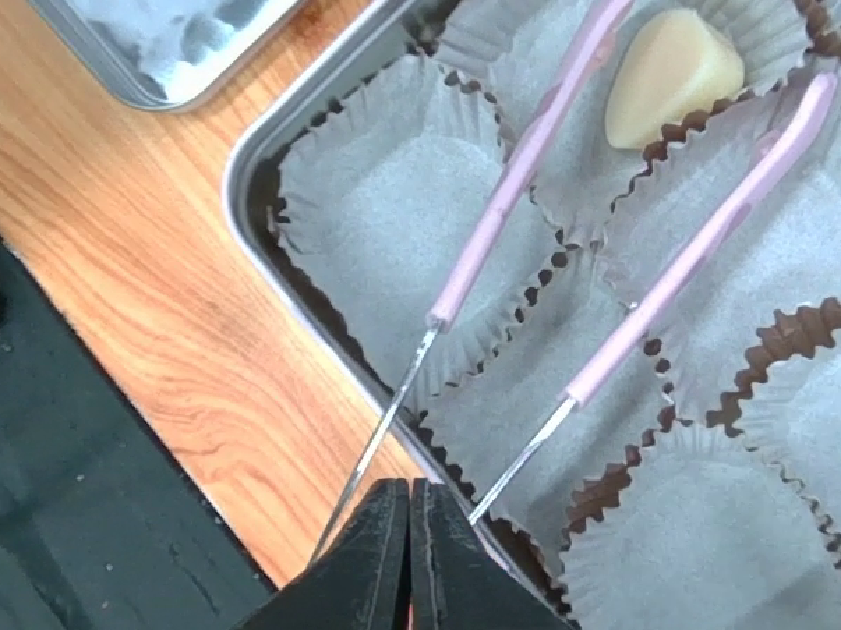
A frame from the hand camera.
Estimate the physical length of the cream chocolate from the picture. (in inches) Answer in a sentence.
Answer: I'd guess 1.3 inches.
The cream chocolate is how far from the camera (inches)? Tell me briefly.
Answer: 8.2 inches.
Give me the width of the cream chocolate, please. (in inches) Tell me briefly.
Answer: 0.9 inches wide.
